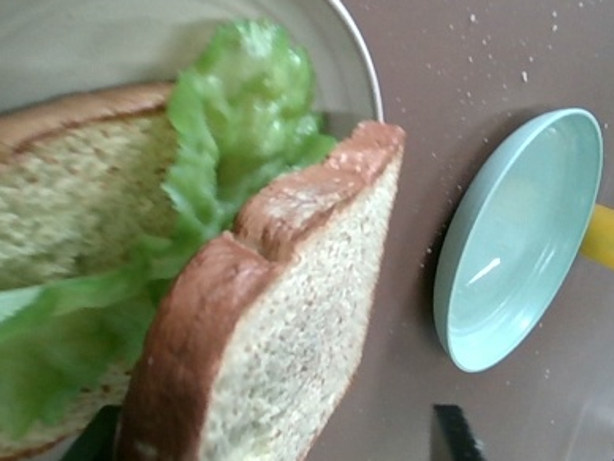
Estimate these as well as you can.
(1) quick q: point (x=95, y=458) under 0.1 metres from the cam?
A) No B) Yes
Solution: A)
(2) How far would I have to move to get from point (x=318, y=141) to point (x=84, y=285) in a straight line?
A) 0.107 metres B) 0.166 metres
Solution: A)
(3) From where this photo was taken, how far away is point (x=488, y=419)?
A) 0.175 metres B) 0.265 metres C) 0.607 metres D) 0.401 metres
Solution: C)
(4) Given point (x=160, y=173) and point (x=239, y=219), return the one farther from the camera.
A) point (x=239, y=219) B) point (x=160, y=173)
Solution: B)
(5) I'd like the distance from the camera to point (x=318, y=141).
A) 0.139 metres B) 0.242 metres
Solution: B)
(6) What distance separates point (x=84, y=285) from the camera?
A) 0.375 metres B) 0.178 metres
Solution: B)
